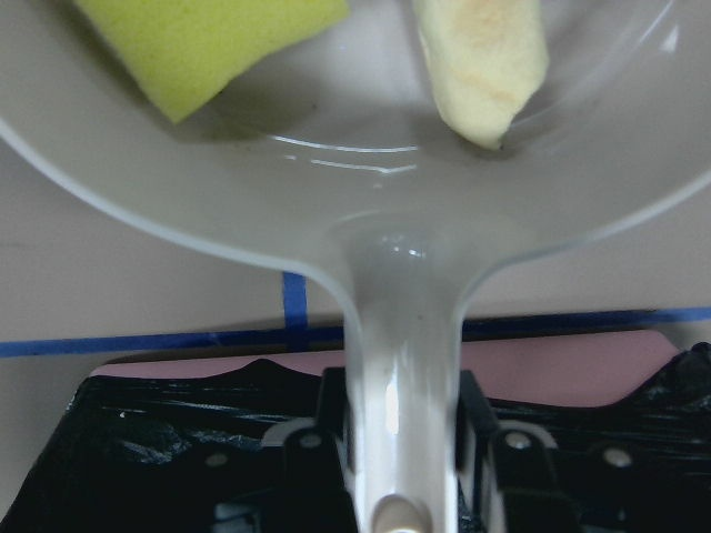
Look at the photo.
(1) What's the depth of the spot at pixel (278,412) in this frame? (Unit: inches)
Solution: 9 inches.
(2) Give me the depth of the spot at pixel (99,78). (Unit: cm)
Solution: 16 centimetres.
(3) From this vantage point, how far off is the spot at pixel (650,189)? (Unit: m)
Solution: 0.14 metres.
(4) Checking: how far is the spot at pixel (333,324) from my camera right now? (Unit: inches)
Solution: 10 inches.
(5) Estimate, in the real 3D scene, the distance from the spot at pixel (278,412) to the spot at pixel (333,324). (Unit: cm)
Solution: 5 centimetres.
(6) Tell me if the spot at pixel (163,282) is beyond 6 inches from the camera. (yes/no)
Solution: Yes.
